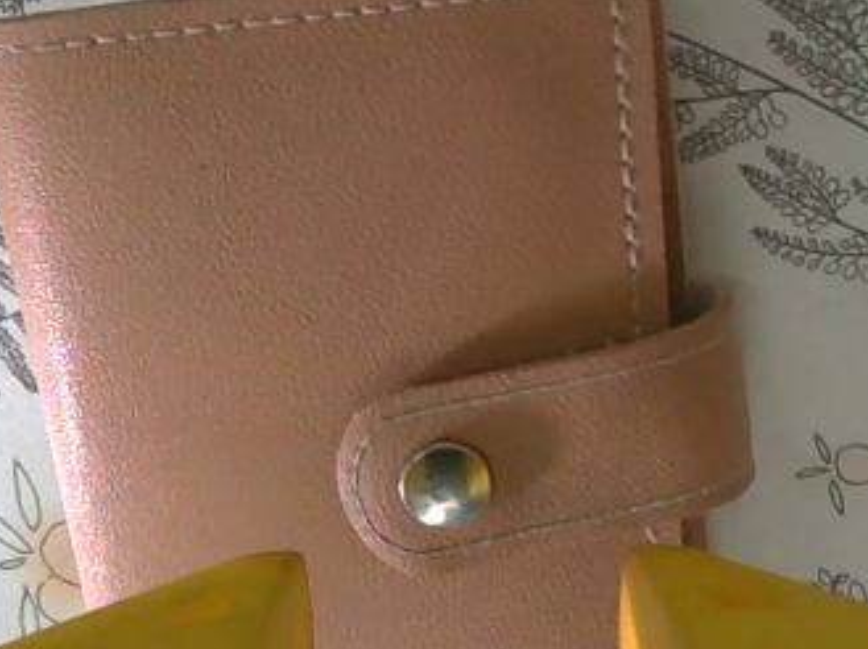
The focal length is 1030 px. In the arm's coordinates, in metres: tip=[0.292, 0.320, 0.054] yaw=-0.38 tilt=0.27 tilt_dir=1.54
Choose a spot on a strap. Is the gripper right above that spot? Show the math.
Strap: at (631, 431)
Spot straight below the gripper: (479, 510)
Error right in the image ≈ 0.016 m
Error up in the image ≈ 0.008 m
Image right, in the arm's axes = (cos(yaw), sin(yaw)) = (cos(-0.38), sin(-0.38)) = (0.929, -0.371)
Image up, in the arm's axes = (-sin(yaw), cos(yaw)) = (0.371, 0.929)
Move = error right × image right + error up × image up = 0.016 × (0.929, -0.371) + 0.008 × (0.371, 0.929) = (0.018, 0.001) m
Goal = tip + move = (0.292, 0.320) + (0.018, 0.001) = (0.310, 0.321) m
Length of the move = √(0.018² + 0.001²) = 0.018 m
Lined up (within 0.02 m)? 0.018 < 0.02, so yes
